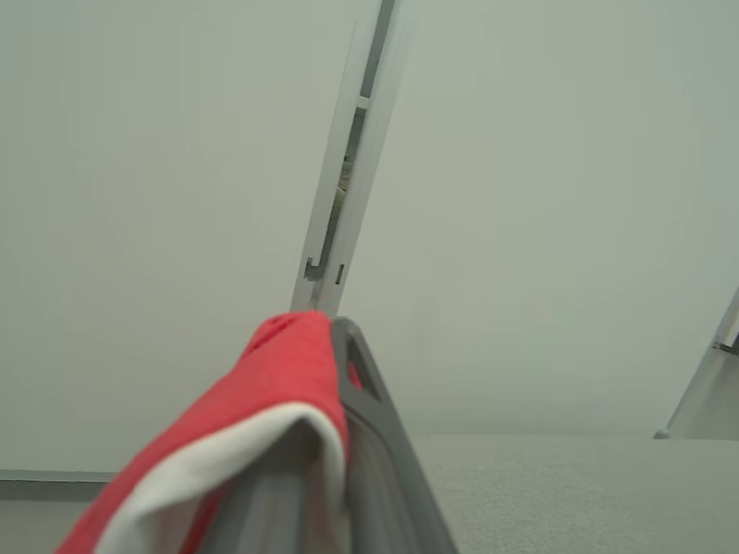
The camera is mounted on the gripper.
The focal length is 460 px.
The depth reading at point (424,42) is 70 centimetres.
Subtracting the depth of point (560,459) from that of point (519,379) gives 38 centimetres.
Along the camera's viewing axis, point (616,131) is 88 centimetres out.
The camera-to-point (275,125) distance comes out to 66 centimetres.
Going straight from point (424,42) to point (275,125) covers 26 centimetres.
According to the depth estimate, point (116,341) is 65 centimetres from the camera.
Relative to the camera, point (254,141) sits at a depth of 65 centimetres.
